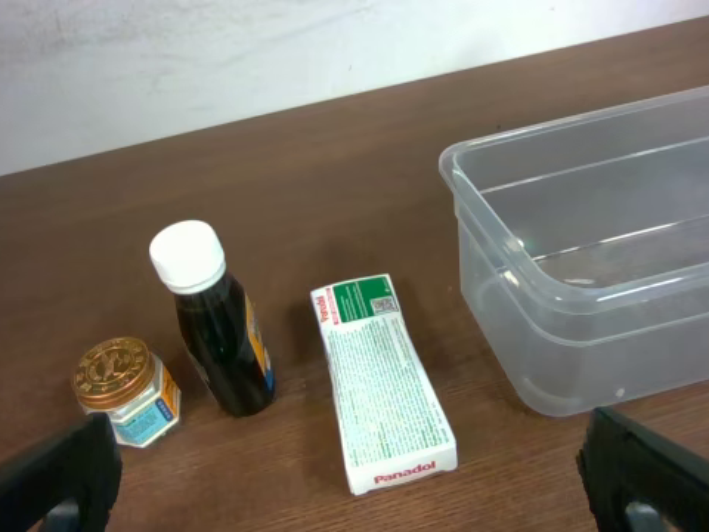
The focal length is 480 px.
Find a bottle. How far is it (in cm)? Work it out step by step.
Pixel: (213, 303)
Edge pixels: (182, 331), (250, 304)
Size in the image = sqrt((250 - 182)^2 + (331 - 304)^2) = 73 px
Physical size: about 3.5 cm
Distance = focal length * physical size / size in the image = 480 * 3.5 / 73 = 23.0 cm
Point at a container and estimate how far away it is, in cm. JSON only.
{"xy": [640, 207], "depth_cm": 32.5}
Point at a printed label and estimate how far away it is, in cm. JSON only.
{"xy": [259, 348], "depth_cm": 25.6}
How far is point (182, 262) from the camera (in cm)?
21.0
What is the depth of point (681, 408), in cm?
24.1
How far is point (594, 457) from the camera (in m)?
0.091
